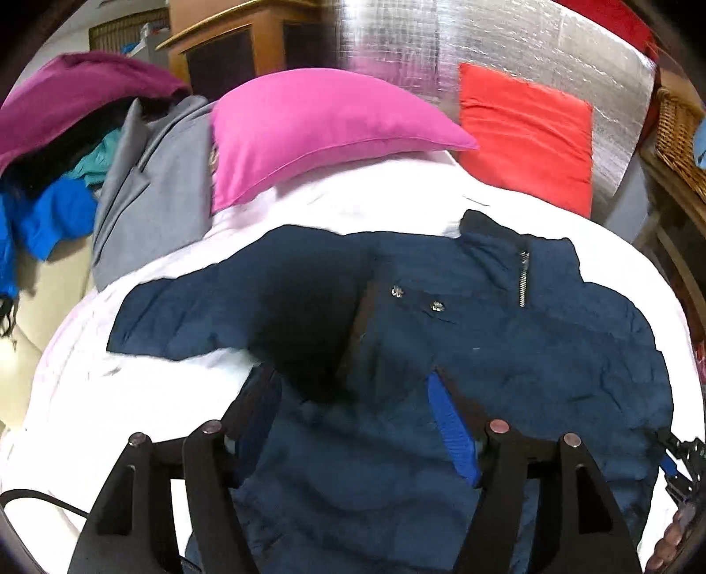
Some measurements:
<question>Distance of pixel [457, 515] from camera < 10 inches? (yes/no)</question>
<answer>yes</answer>
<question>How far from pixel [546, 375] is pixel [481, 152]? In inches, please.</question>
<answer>20.0</answer>
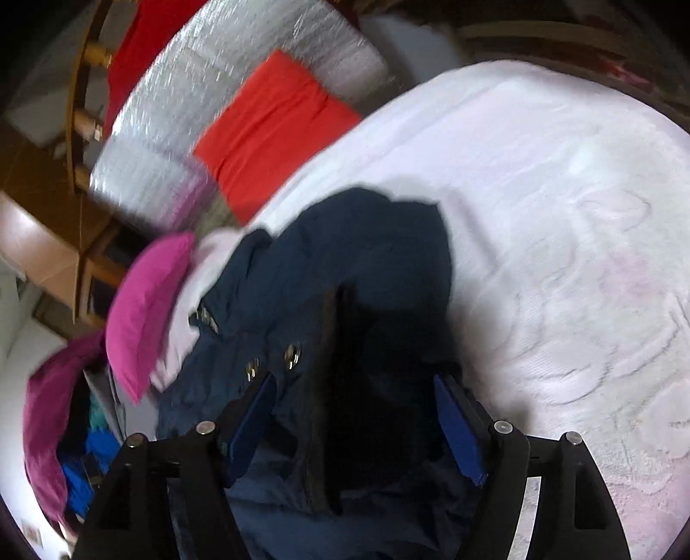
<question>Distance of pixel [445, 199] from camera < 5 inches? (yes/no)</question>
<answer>no</answer>
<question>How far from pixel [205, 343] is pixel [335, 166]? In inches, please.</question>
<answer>12.7</answer>
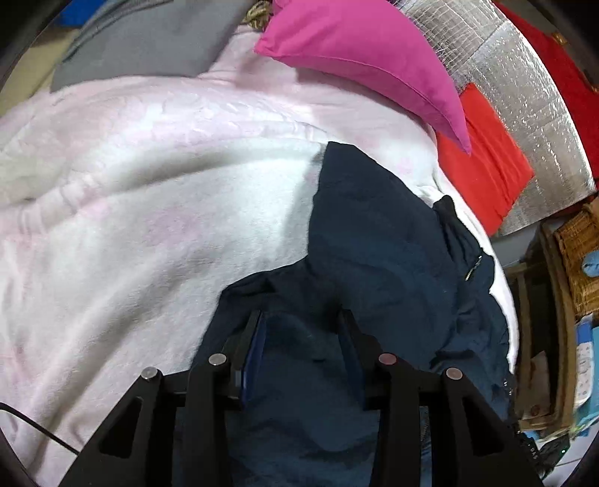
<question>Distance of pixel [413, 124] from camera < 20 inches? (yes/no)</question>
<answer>yes</answer>
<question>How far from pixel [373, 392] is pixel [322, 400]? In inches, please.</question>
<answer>3.3</answer>
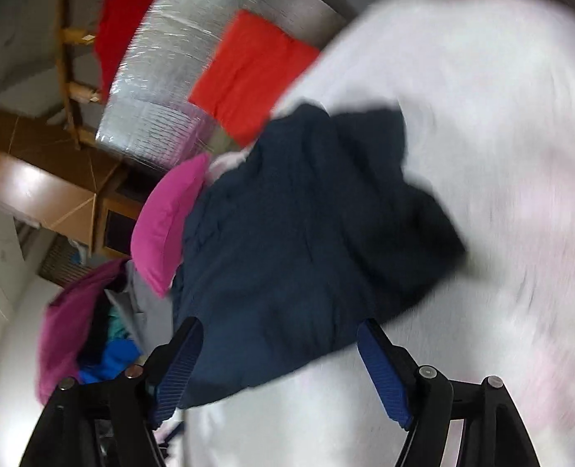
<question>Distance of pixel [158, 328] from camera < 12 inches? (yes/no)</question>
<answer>no</answer>
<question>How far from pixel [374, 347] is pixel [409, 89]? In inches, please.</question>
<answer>10.2</answer>
